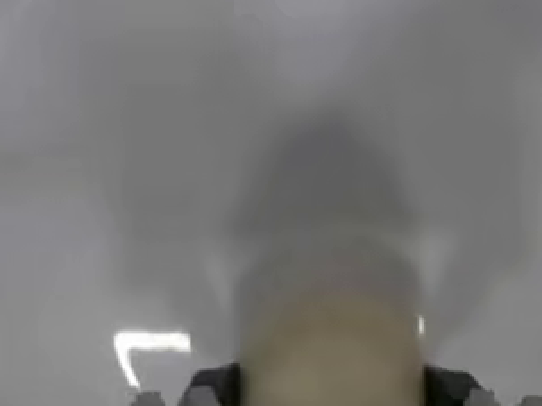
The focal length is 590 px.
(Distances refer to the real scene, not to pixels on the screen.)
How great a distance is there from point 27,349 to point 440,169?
177 mm

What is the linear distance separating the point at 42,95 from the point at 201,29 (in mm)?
65

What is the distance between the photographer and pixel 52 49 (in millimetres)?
230

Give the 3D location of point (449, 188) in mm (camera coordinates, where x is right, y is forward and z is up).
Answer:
(72, 234, 6)

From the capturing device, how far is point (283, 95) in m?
0.233

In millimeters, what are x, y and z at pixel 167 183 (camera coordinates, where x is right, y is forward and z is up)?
(-40, 234, 7)

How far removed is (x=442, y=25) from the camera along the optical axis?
233 millimetres

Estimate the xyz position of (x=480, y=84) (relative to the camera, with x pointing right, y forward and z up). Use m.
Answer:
(0.083, 0.233, 0.046)

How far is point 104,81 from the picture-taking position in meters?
0.232

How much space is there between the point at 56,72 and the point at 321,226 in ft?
0.380

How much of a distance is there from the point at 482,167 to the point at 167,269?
13.1cm

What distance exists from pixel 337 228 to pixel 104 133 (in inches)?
3.81

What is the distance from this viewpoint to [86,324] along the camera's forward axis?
23.3 cm

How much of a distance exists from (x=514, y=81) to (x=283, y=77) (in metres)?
0.091

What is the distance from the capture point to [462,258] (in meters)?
0.234

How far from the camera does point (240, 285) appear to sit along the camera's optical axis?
235mm

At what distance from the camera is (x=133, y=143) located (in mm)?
233

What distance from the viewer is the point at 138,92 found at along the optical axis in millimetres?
233
